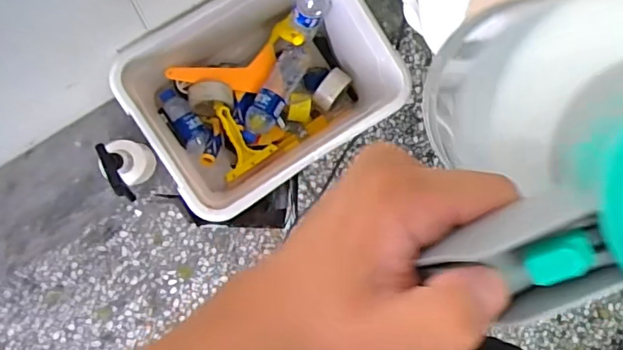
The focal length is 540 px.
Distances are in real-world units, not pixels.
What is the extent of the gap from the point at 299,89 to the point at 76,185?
0.48 m

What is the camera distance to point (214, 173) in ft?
3.50

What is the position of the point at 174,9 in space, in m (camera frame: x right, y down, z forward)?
(-0.226, -0.272, 0.888)

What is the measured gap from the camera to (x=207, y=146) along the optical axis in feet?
3.43

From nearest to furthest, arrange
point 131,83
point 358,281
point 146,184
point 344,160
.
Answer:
point 358,281 → point 131,83 → point 146,184 → point 344,160

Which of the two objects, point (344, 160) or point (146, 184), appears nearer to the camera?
point (146, 184)

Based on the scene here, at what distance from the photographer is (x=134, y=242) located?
3.600ft

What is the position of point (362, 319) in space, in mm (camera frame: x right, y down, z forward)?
(17, 48, 180)

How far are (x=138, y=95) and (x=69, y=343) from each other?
0.55 metres

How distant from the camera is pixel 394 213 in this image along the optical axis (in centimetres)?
17.6

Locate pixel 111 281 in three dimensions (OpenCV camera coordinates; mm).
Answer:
(-406, 216, 1099)

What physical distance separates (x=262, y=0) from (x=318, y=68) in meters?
0.18

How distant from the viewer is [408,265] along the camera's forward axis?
0.18 m

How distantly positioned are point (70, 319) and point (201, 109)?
1.636ft

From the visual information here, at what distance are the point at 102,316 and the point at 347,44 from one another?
73.4 cm

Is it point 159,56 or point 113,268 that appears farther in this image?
point 113,268

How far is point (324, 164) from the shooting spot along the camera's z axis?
118.5 centimetres

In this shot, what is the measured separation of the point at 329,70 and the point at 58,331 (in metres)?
0.76

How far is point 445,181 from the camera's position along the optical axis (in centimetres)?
18.0

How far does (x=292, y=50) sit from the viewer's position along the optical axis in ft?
3.69

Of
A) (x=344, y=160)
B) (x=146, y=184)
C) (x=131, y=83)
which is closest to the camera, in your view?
(x=131, y=83)

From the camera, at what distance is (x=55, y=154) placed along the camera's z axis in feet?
3.31

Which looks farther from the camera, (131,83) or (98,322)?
(98,322)
